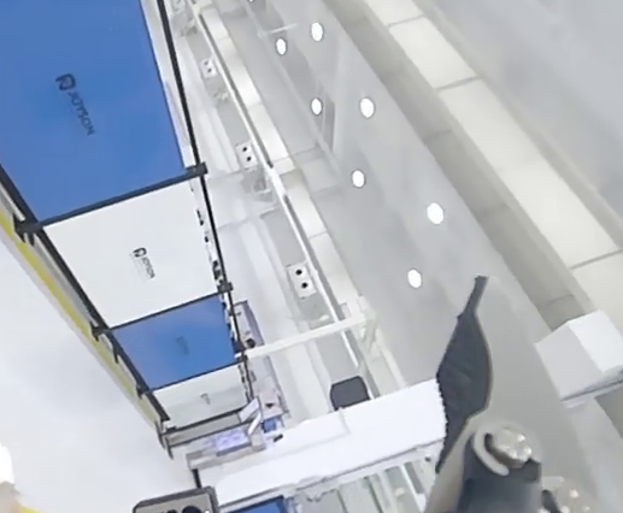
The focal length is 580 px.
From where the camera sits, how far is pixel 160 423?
5.823 metres

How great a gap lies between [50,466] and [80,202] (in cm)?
140.9

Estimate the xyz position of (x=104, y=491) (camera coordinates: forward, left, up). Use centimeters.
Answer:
(326.8, 121.8, -142.3)

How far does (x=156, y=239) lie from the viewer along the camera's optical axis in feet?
11.580

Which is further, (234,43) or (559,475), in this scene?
(234,43)

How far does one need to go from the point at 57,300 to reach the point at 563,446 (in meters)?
3.723

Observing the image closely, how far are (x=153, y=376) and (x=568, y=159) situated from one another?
16.669 ft

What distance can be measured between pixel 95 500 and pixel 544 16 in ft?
21.291

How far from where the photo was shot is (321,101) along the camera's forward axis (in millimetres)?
9225

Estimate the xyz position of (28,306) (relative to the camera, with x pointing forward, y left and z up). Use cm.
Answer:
(284.0, 148.7, -26.9)

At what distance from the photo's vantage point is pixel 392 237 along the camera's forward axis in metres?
9.088

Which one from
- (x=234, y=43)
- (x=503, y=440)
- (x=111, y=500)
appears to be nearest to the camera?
(x=503, y=440)

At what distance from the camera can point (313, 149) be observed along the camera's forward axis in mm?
9175

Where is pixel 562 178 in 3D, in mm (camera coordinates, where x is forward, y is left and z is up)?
(7131, -2769, 876)

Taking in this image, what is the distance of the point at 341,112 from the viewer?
9.170 m

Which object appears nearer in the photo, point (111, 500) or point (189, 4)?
point (111, 500)

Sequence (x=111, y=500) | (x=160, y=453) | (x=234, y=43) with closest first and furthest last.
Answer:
(x=111, y=500), (x=160, y=453), (x=234, y=43)

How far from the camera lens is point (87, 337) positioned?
155.95 inches

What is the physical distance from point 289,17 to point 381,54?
1730mm

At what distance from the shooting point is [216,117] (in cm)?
828.9

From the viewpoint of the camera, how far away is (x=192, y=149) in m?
3.075

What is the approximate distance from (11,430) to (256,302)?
6000mm

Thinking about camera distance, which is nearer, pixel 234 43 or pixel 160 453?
pixel 160 453
